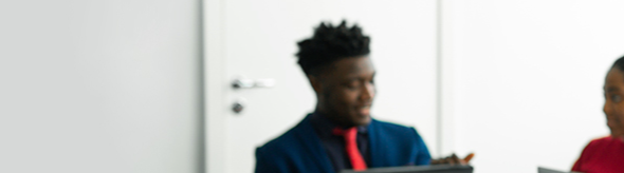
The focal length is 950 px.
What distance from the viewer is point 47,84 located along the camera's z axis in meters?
1.77

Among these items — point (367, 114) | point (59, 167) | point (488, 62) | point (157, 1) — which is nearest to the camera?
point (59, 167)

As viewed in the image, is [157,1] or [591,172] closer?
[591,172]

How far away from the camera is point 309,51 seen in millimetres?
2564

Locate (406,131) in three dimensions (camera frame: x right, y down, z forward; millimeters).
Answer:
(261, 124, 2617)

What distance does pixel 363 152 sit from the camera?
99.3 inches

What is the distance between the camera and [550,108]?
12.8 feet

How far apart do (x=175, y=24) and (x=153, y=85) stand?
0.21 m

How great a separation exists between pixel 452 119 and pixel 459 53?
26cm

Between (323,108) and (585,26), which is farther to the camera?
(585,26)

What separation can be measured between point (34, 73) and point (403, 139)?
1.13 metres

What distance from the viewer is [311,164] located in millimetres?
2422

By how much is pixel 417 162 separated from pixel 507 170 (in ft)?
4.37

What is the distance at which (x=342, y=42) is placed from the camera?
2.52 metres

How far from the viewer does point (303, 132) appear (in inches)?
96.9

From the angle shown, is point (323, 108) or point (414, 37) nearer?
point (323, 108)

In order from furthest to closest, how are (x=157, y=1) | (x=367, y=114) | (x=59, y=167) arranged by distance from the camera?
(x=157, y=1) → (x=367, y=114) → (x=59, y=167)

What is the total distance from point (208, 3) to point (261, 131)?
469 mm

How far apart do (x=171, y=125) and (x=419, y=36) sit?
99cm

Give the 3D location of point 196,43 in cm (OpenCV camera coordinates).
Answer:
(-37, -14, 323)

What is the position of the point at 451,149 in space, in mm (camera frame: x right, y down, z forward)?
(540, 245, 3669)

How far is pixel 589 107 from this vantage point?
13.2 feet

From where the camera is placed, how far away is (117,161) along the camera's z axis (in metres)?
3.10
